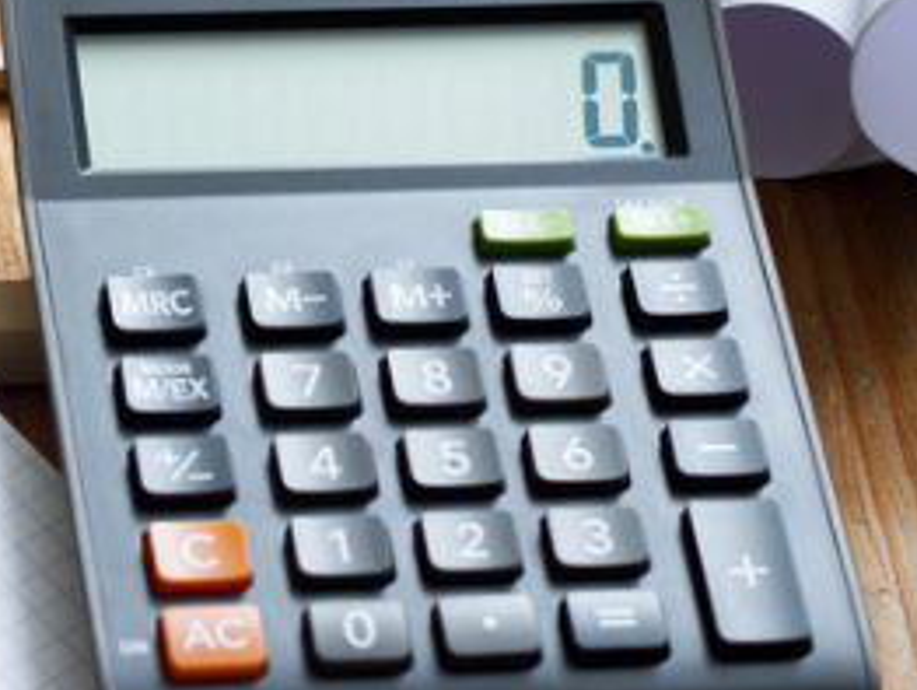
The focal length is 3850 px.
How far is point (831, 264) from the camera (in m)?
0.64
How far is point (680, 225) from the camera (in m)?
0.58
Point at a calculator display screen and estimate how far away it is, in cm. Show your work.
Location: (369, 96)
Edges: (82, 96), (656, 89)
Size in pixels = √((656 − 82)² + (96 − 89)²) = 574 px
Physical size ≈ 8.9 cm
Depth = focal length × physical size / size in pixels = 3850 × 8.9 / 574 = 59.7 cm
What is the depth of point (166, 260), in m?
0.57
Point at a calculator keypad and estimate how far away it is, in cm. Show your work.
Location: (460, 453)
Edges: (131, 460), (768, 460)
Size in pixels = 768 − 131 = 637 px
Physical size ≈ 9.2 cm
Depth = focal length × physical size / size in pixels = 3850 × 9.2 / 637 = 55.6 cm
